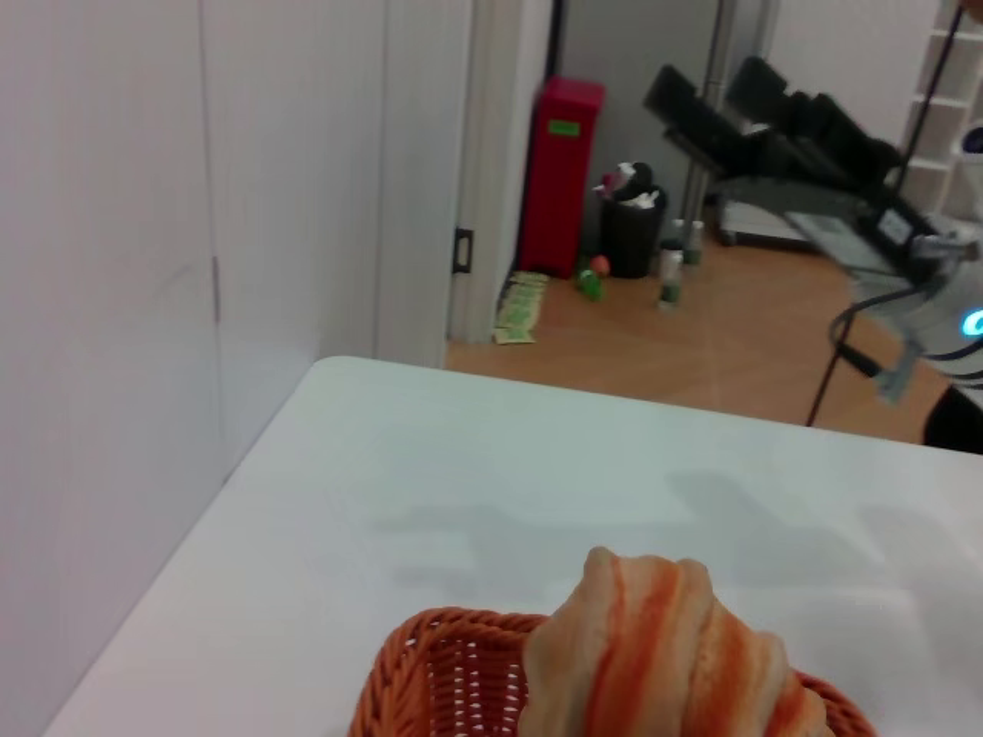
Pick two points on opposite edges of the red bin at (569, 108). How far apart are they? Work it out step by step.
Real size ≈ 54.3 cm
Edge pixels: (542, 271), (574, 80)
Size in the image = sqrt((574 - 542)^2 + (271 - 80)^2) = 194 px
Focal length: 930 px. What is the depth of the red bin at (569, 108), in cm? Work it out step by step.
Distance from the camera = focal length * real size / size in the image = 930 * 54.3 / 194 = 260.3 cm
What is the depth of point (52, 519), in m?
0.42
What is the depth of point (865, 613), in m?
0.57
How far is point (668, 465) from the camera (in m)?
0.70
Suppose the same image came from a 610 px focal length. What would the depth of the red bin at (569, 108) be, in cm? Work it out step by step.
Distance from the camera = focal length * real size / size in the image = 610 * 54.3 / 194 = 170.7 cm
